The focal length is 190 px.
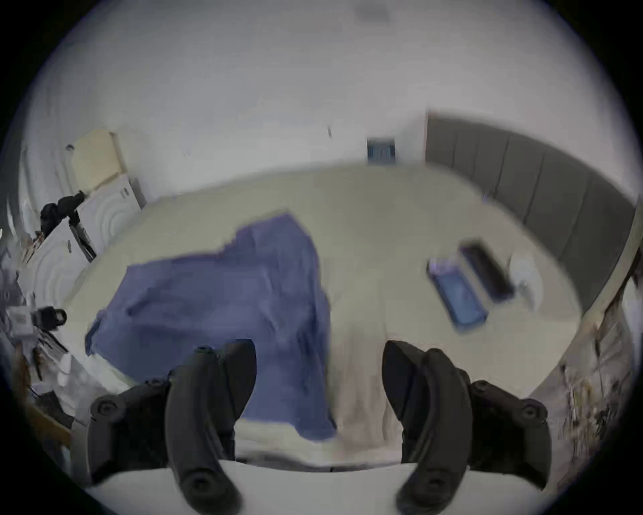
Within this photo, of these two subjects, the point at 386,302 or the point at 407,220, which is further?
the point at 407,220

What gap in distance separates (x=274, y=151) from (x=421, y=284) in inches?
43.13

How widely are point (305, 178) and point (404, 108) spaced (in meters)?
0.772

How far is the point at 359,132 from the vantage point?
96.7cm

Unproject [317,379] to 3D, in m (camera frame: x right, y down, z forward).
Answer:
(-0.005, 0.167, 0.228)

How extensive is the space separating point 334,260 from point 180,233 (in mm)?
596

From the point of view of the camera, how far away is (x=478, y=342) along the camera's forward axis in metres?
0.231

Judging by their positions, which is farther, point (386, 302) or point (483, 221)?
point (483, 221)

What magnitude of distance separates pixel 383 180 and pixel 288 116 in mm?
670

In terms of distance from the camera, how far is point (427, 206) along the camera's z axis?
0.567m

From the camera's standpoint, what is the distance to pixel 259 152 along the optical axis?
3.366 feet

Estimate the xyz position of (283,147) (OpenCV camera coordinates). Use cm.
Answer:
(-23.3, -66.8, 101.9)

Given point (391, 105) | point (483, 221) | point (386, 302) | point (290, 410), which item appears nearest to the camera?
point (290, 410)

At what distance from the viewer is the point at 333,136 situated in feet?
3.239

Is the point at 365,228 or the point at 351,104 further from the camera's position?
the point at 351,104

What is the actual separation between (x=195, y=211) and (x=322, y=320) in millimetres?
817

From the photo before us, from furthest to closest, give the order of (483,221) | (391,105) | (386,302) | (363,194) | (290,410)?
(391,105) > (363,194) > (483,221) > (386,302) > (290,410)

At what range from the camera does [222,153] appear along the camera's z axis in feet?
3.305

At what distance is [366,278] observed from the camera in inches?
14.47

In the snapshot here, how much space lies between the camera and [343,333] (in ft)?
0.937

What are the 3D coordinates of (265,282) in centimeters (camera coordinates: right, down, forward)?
(-11.2, 4.9, 36.5)

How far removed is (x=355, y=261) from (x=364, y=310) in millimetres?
124

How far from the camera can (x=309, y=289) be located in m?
0.348
